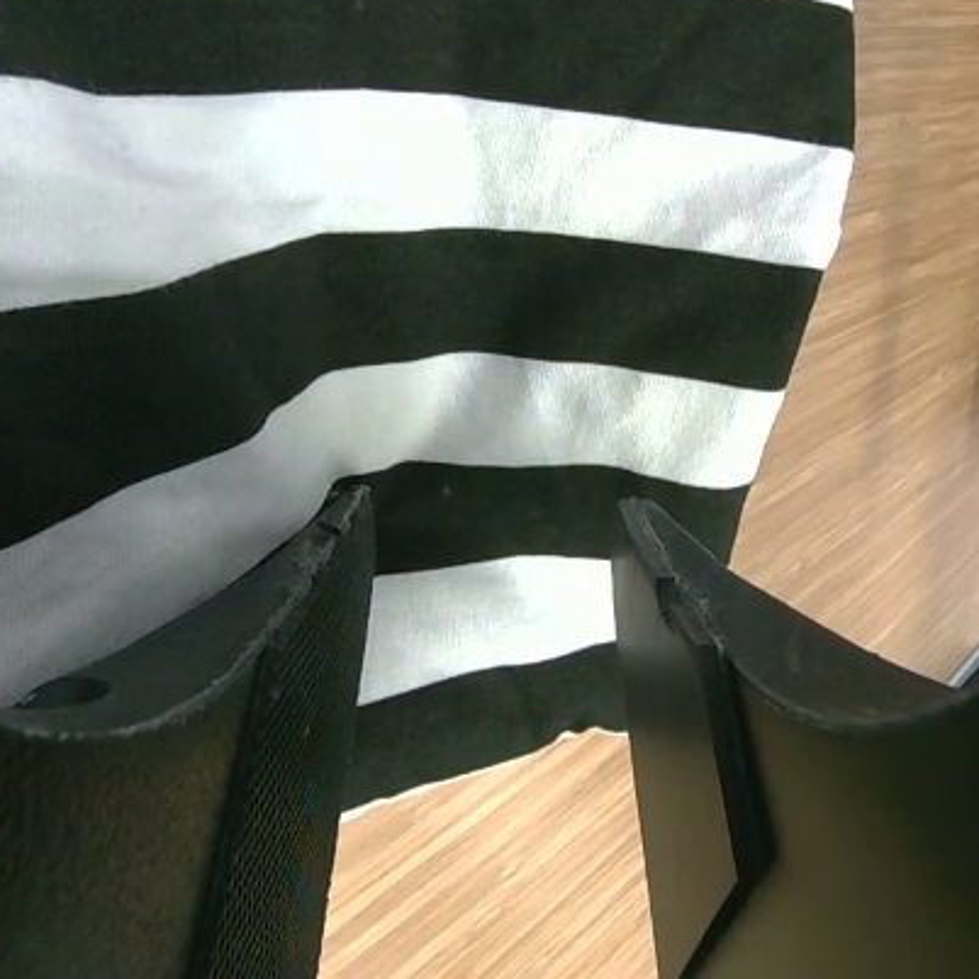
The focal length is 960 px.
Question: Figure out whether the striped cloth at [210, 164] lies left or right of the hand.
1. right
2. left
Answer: 2

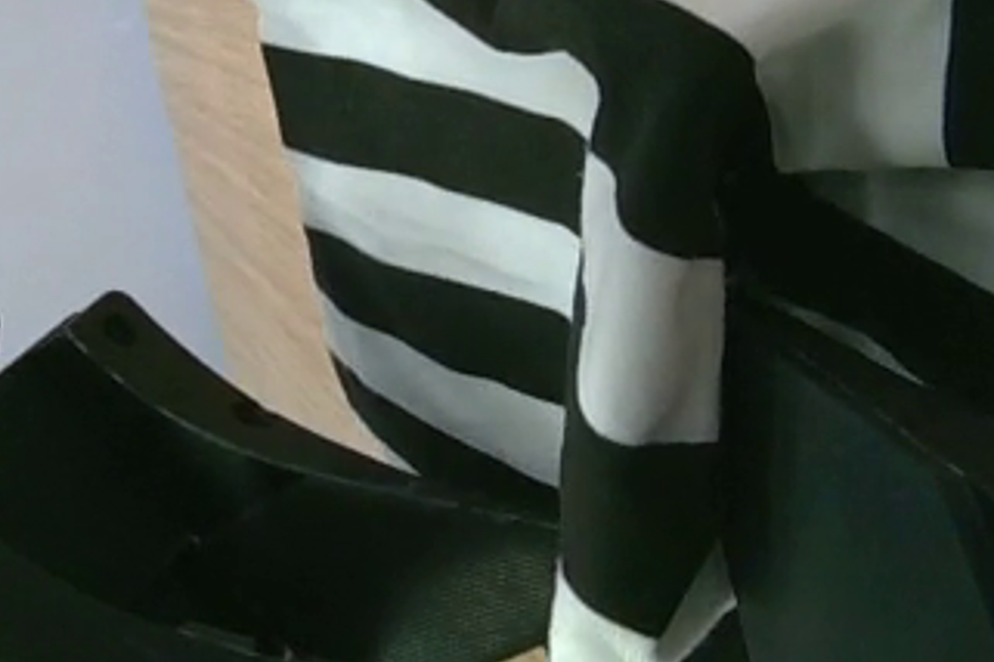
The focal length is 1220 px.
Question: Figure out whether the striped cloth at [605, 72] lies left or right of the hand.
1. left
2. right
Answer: 2

